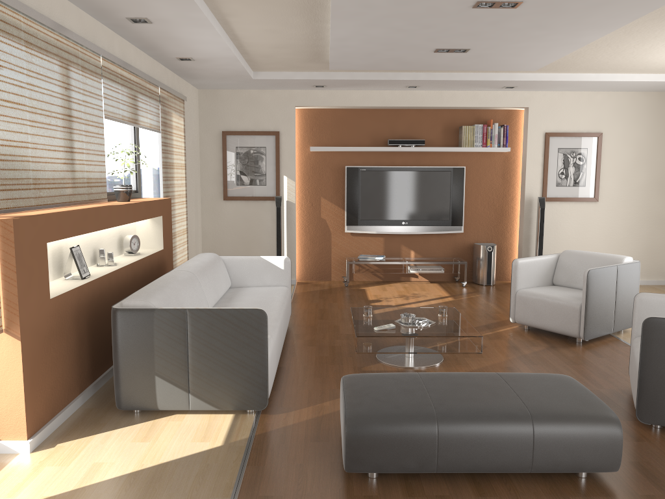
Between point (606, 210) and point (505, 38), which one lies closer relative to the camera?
point (505, 38)

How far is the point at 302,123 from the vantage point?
763cm

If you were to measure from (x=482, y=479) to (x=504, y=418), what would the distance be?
0.33 metres

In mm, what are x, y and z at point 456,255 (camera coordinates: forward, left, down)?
(7873, -1700, 75)

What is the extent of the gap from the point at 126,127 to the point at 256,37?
1538 millimetres

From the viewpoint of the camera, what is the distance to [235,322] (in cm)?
331

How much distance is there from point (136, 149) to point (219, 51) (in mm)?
1306

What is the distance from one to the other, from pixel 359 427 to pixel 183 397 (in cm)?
125

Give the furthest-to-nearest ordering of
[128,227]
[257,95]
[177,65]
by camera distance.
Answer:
[257,95], [177,65], [128,227]

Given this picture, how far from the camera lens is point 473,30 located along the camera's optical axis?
435 centimetres

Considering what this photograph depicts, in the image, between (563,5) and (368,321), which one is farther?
(368,321)

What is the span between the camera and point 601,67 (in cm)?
619

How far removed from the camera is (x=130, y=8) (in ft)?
12.5

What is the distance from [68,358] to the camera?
3.43m

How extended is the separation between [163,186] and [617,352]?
4.39m

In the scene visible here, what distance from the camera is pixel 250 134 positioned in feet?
24.2

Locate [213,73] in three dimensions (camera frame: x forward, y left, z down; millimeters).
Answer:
(6205, 1284, -1893)

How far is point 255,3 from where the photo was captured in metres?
3.96

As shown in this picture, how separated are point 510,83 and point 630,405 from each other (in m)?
4.33

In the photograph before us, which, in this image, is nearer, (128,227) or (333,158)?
(128,227)

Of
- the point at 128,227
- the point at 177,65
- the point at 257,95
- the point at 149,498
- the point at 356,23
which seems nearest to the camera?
the point at 149,498

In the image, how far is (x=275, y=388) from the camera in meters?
3.86

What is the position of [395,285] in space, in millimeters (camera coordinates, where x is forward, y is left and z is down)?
(7570, -824, 474)
